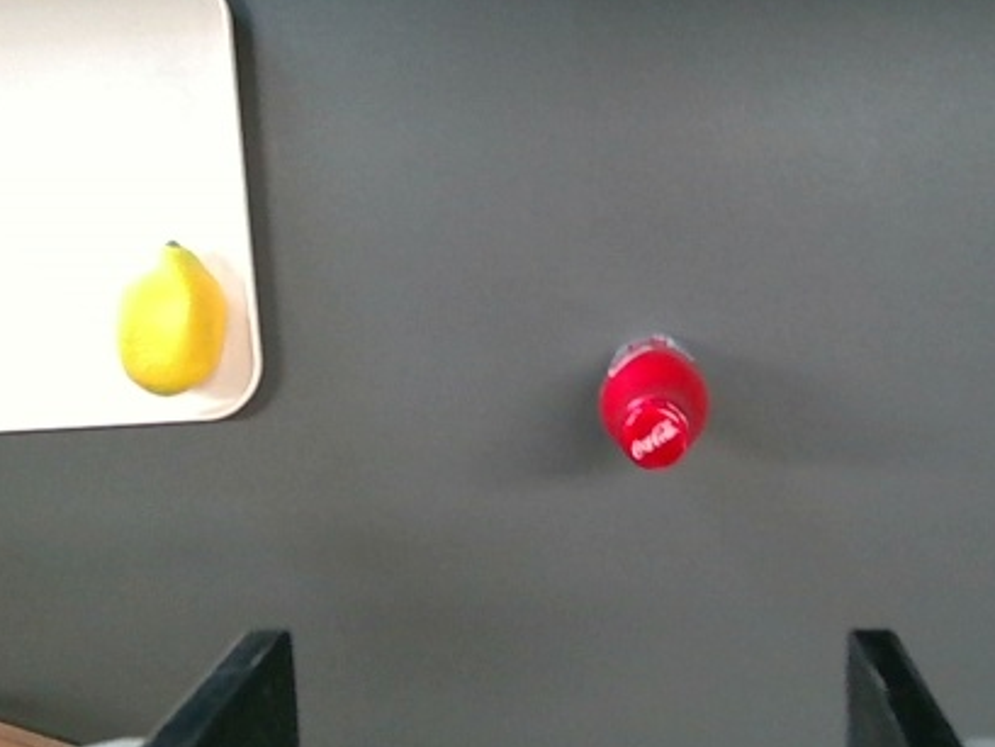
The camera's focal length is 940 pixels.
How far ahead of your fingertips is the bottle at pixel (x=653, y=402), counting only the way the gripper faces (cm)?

27.2 cm

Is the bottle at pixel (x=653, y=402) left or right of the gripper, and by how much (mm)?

24 mm to the right

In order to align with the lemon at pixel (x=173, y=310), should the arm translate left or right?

Left

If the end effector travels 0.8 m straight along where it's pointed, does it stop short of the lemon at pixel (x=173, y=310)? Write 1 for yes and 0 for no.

0

